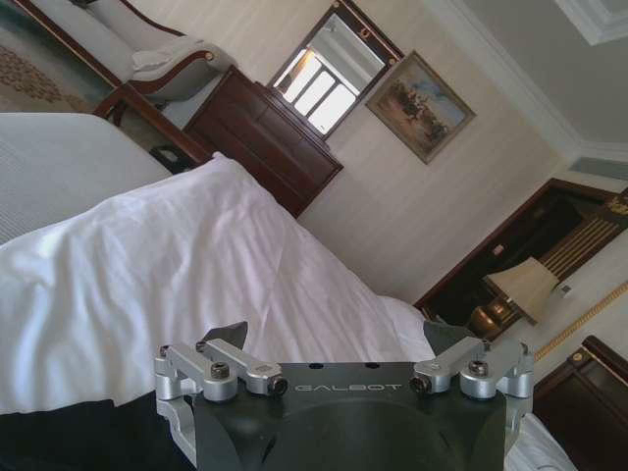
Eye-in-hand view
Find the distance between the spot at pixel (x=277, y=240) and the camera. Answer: 128.2 centimeters
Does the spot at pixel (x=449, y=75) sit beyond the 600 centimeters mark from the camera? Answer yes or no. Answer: No
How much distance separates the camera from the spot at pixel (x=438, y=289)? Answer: 384.0 centimeters
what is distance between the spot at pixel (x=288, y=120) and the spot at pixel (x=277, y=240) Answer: 200.9 centimeters
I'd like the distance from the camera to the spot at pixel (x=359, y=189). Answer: 366.6 centimeters
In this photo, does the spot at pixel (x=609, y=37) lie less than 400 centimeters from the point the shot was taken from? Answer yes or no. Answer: Yes
